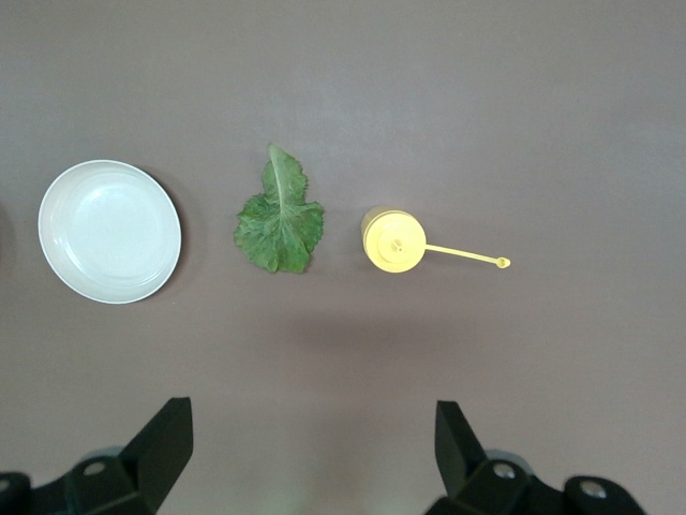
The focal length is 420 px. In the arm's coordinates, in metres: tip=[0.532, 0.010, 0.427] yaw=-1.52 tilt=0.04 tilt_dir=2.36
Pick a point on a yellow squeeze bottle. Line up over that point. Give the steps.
Yellow squeeze bottle: pixel (393, 240)
Spot straight below the gripper: (343, 258)
Error right in the picture ≈ 0.054 m
Error up in the picture ≈ 0.042 m
Picture right, in the arm's axes = (cos(yaw), sin(yaw)) = (cos(-1.52), sin(-1.52)) = (0.051, -0.999)
Picture up, in the arm's axes = (-sin(yaw), cos(yaw)) = (0.999, 0.051)
Move = error right × picture right + error up × picture up = 0.054 × (0.051, -0.999) + 0.042 × (0.999, 0.051) = (0.045, -0.052) m
Goal = tip + move = (0.532, 0.010) + (0.045, -0.052) = (0.577, -0.042) m
Distance to move = √(0.045² + (-0.052)²) = 0.069 m
Already lined up (within 0.02 m)? 0.069 ≥ 0.02, so no
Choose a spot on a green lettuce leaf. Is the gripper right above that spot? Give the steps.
Green lettuce leaf: pixel (278, 218)
Spot straight below the gripper: (343, 258)
Error right in the picture ≈ -0.088 m
Error up in the picture ≈ 0.059 m
Picture right, in the arm's axes = (cos(yaw), sin(yaw)) = (cos(-1.52), sin(-1.52)) = (0.051, -0.999)
Picture up, in the arm's axes = (-sin(yaw), cos(yaw)) = (0.999, 0.051)
Move = error right × picture right + error up × picture up = -0.088 × (0.051, -0.999) + 0.059 × (0.999, 0.051) = (0.054, 0.091) m
Goal = tip + move = (0.532, 0.010) + (0.054, 0.091) = (0.586, 0.101) m
Distance to move = √(0.054² + 0.091²) = 0.106 m
Lined up (within 0.02 m)? 0.106 ≥ 0.02, so no
